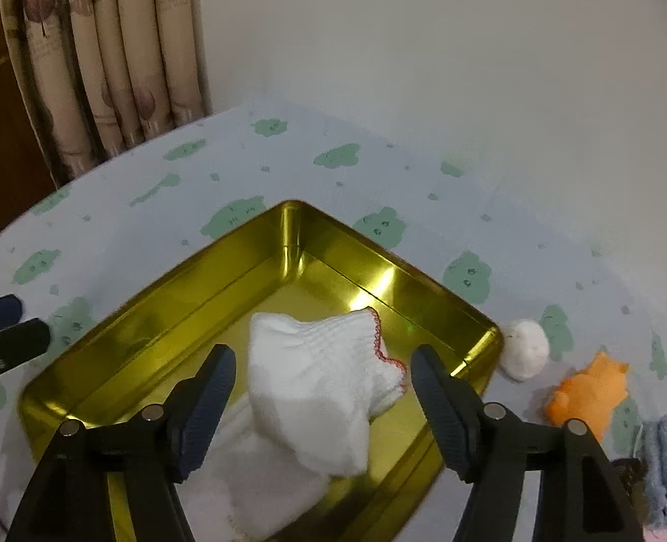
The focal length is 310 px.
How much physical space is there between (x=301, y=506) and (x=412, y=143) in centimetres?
40.6

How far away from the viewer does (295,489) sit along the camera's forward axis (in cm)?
11.9

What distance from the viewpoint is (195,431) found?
7.0 centimetres

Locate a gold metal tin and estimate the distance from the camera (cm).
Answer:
[173, 298], 17.6 cm

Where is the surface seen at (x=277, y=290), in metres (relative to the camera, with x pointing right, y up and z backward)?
(-0.040, -0.014, -0.224)

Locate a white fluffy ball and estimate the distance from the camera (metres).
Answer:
(525,349), 0.172 metres

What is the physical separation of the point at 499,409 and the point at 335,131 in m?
0.41

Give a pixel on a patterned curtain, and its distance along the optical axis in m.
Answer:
(123, 50), 0.430 m

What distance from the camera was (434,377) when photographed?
8.8cm

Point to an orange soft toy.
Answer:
[588,387]

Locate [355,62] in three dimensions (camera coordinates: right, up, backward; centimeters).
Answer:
(3.2, 28.7, -36.1)

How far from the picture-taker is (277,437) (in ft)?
0.42

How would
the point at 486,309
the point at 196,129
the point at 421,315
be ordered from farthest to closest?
the point at 196,129
the point at 486,309
the point at 421,315

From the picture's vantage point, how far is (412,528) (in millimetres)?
123

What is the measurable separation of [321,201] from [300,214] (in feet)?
0.28

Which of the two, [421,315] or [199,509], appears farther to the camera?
[421,315]

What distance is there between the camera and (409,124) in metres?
0.37

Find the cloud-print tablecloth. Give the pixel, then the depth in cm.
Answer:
(375, 167), 34.7 cm

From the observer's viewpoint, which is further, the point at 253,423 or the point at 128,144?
the point at 128,144

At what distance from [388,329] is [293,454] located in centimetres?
10.7

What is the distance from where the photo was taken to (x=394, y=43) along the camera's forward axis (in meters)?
0.31

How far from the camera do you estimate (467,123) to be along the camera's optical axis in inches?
12.47
